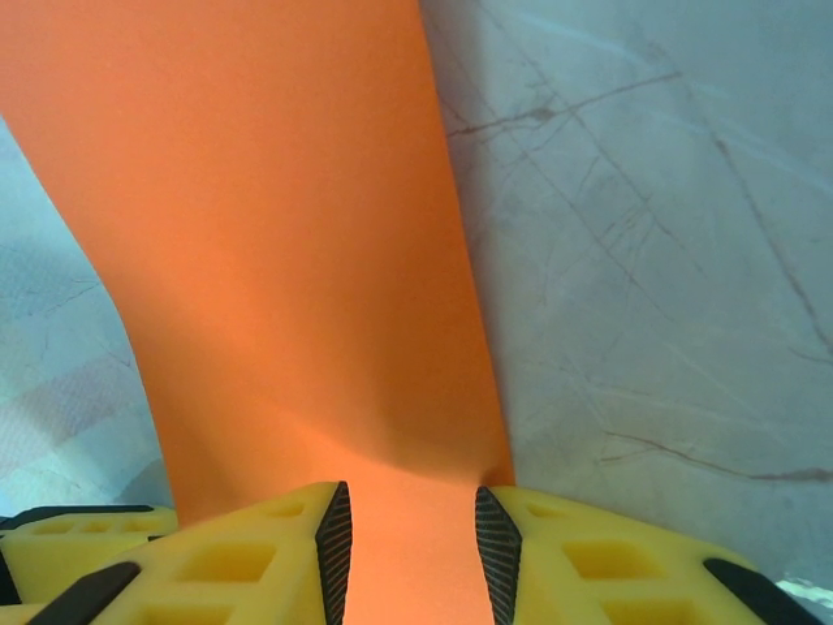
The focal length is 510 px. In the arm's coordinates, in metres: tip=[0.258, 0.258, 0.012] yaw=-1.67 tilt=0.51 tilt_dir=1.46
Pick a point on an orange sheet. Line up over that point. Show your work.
Orange sheet: at (241, 159)
Going straight down, the gripper lands at: (431, 489)
Gap right in the picture: about -0.035 m
Gap up in the picture: about 0.059 m
Picture right, in the arm's axes = (cos(yaw), sin(yaw)) = (cos(-1.67), sin(-1.67)) = (-0.099, -0.995)
Picture up, in the arm's axes = (-sin(yaw), cos(yaw)) = (0.995, -0.099)
Move = gap right * picture right + gap up * picture up = -0.035 * (-0.099, -0.995) + 0.059 * (0.995, -0.099) = (0.062, 0.029) m
Goal = tip + move = (0.258, 0.258) + (0.062, 0.029) = (0.320, 0.287) m
Distance to move = sqrt(0.062^2 + 0.029^2) = 0.068 m
Already lined up (within 0.02 m)? 0.068 >= 0.02, so no
